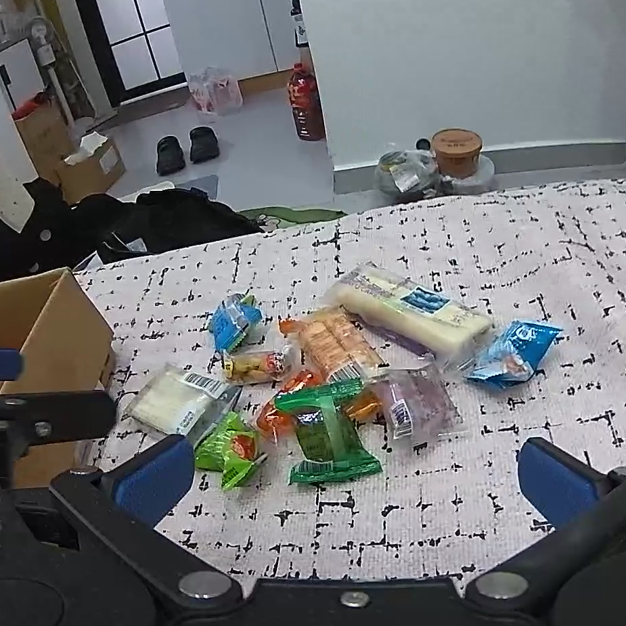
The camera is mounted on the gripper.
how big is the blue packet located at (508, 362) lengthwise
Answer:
Around 2 in
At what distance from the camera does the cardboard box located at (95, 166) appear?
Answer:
Around 68 in
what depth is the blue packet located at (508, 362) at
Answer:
Around 12 in
